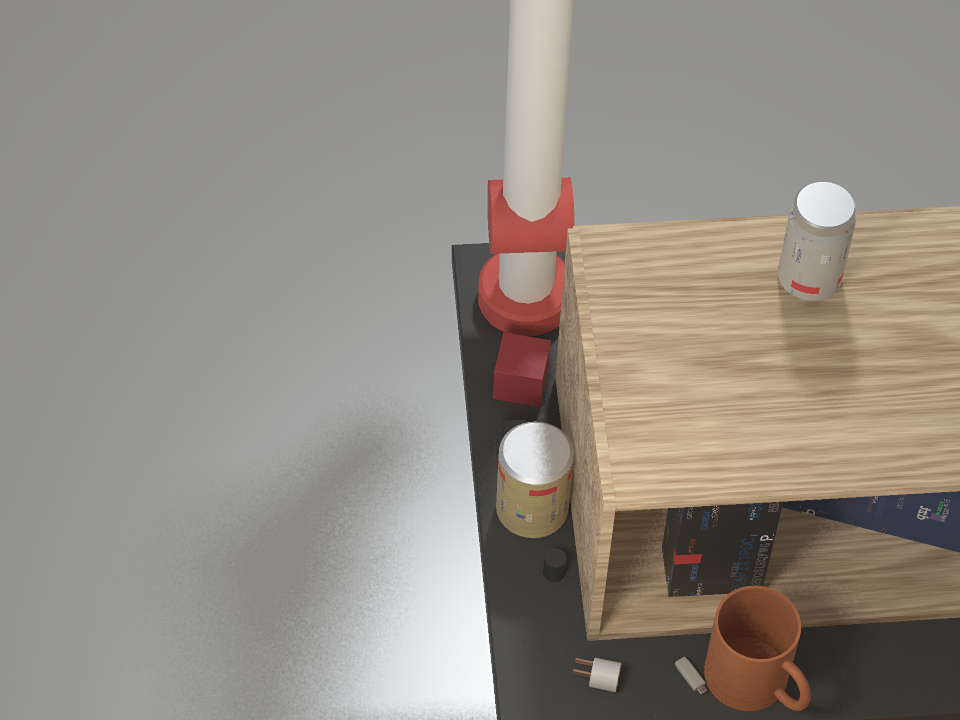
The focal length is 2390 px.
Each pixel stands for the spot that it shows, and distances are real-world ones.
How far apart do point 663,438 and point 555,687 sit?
11.66 inches

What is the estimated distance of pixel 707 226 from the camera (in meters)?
2.335

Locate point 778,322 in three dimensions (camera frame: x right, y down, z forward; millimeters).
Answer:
(284, -36, 2270)

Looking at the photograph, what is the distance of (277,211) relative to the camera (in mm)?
3436

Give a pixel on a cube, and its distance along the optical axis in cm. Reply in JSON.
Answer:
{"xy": [521, 369], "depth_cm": 247.9}

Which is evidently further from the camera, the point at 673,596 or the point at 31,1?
the point at 31,1

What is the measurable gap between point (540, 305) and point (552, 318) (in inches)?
0.75

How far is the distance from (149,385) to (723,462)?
4.176 feet

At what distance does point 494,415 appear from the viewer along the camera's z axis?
8.223 feet

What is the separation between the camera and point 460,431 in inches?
126.95

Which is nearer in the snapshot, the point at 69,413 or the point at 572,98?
the point at 69,413

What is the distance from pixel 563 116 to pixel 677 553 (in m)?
0.441

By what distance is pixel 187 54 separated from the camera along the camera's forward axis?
3606mm

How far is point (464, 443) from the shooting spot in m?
3.214

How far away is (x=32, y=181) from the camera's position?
11.344ft

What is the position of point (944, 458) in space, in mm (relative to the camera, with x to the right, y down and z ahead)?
(425, 90, 2185)

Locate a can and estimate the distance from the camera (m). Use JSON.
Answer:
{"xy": [534, 479], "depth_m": 2.332}

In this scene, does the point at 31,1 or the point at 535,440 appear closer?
the point at 535,440

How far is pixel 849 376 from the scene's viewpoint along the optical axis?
2.236 metres
